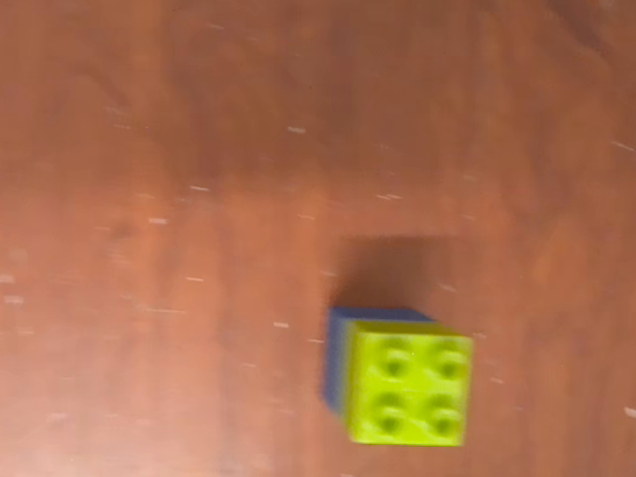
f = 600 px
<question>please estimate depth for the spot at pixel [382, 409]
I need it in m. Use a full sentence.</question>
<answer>From where the picture was taken, the spot at pixel [382, 409] is about 0.177 metres away.</answer>
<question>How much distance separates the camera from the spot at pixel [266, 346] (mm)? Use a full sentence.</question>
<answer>The z-distance from the camera to the spot at pixel [266, 346] is 208 millimetres.</answer>
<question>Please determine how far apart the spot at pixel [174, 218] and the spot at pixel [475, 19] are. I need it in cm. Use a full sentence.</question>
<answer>The distance from the spot at pixel [174, 218] to the spot at pixel [475, 19] is 11.9 centimetres.</answer>
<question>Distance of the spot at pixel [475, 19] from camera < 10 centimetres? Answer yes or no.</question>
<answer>No</answer>
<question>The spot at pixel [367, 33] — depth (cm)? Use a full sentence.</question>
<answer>Measured from the camera, the spot at pixel [367, 33] is 21.0 centimetres away.</answer>
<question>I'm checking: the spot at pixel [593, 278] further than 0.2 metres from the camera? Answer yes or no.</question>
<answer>Yes</answer>
